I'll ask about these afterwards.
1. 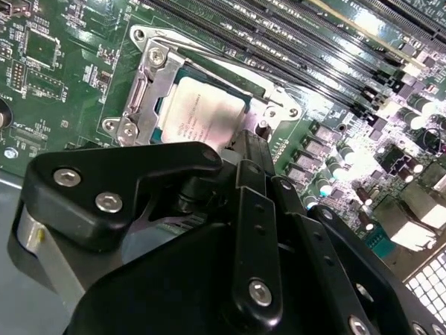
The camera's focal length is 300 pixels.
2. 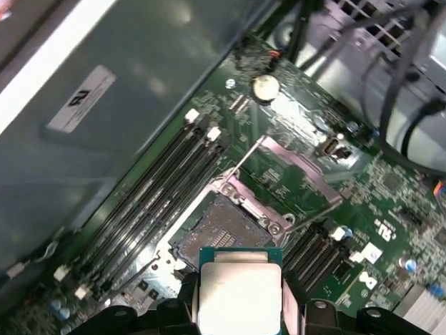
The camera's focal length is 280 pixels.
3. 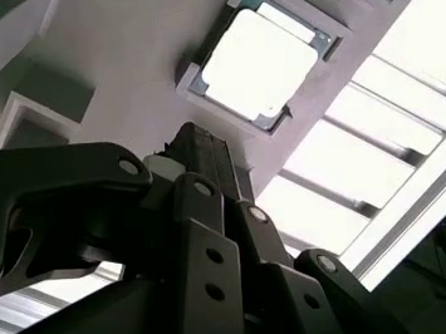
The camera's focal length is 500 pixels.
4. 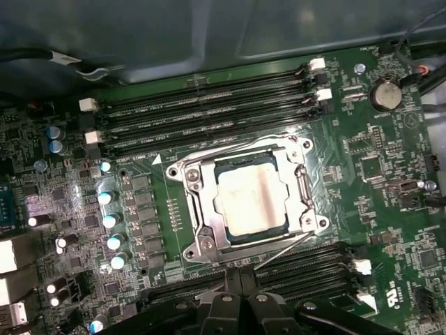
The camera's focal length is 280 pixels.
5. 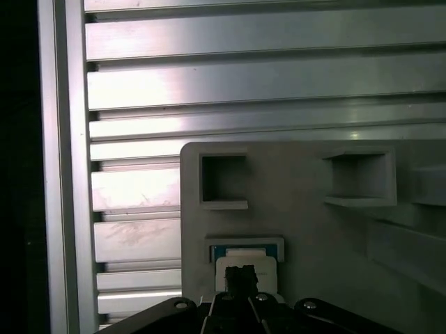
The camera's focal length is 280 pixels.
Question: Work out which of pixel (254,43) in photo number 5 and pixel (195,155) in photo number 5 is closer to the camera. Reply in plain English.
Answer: Of pixel (254,43) in photo number 5 and pixel (195,155) in photo number 5, the shallower in depth is pixel (195,155) in photo number 5.

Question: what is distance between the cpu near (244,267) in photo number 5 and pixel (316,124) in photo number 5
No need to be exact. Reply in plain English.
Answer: A string stretched from the cpu near (244,267) in photo number 5 to pixel (316,124) in photo number 5 would measure 13 centimeters.

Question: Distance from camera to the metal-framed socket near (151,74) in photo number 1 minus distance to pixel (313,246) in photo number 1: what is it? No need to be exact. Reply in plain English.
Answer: Taking pixel (313,246) in photo number 1 as the reference, the metal-framed socket near (151,74) in photo number 1 is farther away by 8 centimeters.

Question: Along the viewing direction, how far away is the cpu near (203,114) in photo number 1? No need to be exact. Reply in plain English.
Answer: The camera sees the cpu near (203,114) in photo number 1 at a depth of 17 centimeters.

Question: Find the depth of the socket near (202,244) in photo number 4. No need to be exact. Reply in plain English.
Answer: Along the camera's viewing axis, the socket near (202,244) in photo number 4 is 18 centimeters out.

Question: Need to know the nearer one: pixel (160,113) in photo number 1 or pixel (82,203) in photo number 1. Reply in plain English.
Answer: Comparing how far pixel (160,113) in photo number 1 and pixel (82,203) in photo number 1 are from the camera, the nearer is pixel (82,203) in photo number 1.

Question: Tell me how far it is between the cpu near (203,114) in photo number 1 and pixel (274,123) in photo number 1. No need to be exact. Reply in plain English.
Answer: Straight-line distance, the cpu near (203,114) in photo number 1 to pixel (274,123) in photo number 1: 4 centimeters.

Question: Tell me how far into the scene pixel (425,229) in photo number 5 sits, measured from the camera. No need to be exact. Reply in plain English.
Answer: From the lens, pixel (425,229) in photo number 5 is about 21 centimeters away.

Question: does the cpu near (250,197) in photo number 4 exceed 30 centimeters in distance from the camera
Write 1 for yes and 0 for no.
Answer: 0

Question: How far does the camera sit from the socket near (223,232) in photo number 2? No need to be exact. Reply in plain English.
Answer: The depth of the socket near (223,232) in photo number 2 is 22 centimeters.

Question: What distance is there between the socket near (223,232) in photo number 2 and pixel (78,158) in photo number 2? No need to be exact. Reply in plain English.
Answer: Taking depth into account, the socket near (223,232) in photo number 2 and pixel (78,158) in photo number 2 are 12 centimeters apart.

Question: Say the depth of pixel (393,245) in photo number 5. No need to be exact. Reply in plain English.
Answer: The z-distance from the camera to pixel (393,245) in photo number 5 is 18 centimeters.

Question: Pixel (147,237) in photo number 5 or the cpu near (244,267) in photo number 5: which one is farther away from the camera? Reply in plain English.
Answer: From the camera's viewpoint, the farther of pixel (147,237) in photo number 5 and the cpu near (244,267) in photo number 5 is pixel (147,237) in photo number 5.

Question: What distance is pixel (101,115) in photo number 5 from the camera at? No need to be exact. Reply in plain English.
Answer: The distance from the camera to pixel (101,115) in photo number 5 comes out to 22 centimeters.

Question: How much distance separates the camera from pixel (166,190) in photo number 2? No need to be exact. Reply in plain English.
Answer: The camera is separated from pixel (166,190) in photo number 2 by 21 centimeters.

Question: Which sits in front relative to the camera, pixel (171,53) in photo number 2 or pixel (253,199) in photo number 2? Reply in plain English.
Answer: In the comparison between pixel (171,53) in photo number 2 and pixel (253,199) in photo number 2, the closer to the camera is pixel (171,53) in photo number 2.

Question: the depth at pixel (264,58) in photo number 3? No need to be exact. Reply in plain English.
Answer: The depth at pixel (264,58) in photo number 3 is 23 centimeters.

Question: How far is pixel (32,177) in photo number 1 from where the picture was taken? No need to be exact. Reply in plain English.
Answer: From the lens, pixel (32,177) in photo number 1 is about 7 centimeters away.

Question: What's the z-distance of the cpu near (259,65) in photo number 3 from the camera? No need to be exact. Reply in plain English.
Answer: The estimated depth of the cpu near (259,65) in photo number 3 from the camera is 23 centimeters.

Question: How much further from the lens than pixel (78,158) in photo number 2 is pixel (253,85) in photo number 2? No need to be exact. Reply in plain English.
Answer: The camera's distance to pixel (253,85) in photo number 2 is greater than its distance to pixel (78,158) in photo number 2 by 8 centimeters.

